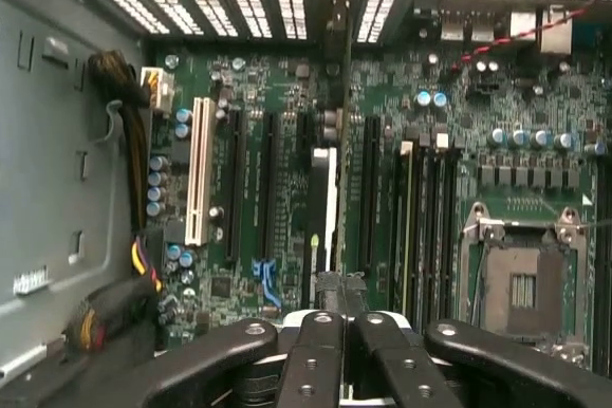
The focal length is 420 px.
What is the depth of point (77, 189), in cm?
19.5
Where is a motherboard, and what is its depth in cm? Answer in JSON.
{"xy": [442, 187], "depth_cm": 25.0}
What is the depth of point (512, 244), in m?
0.249
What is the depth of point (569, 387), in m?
0.080
